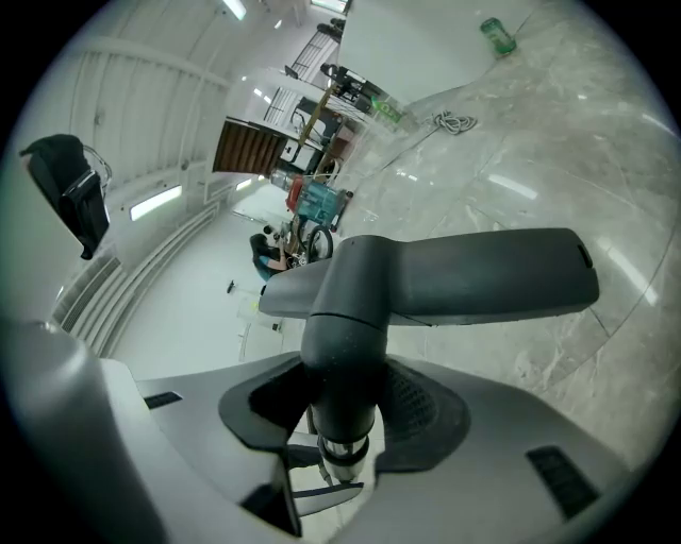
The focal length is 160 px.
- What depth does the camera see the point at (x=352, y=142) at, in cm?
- ~206 cm.
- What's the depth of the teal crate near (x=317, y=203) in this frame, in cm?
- ~108 cm.
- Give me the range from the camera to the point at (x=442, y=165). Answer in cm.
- ~40 cm.
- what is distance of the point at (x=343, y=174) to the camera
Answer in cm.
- ~170 cm.
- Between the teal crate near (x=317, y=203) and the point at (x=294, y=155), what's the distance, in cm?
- ~328 cm.
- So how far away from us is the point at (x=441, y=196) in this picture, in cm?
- ~38 cm.
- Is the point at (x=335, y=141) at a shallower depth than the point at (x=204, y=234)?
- Yes.
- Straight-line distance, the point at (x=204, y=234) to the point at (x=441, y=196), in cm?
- ~441 cm.
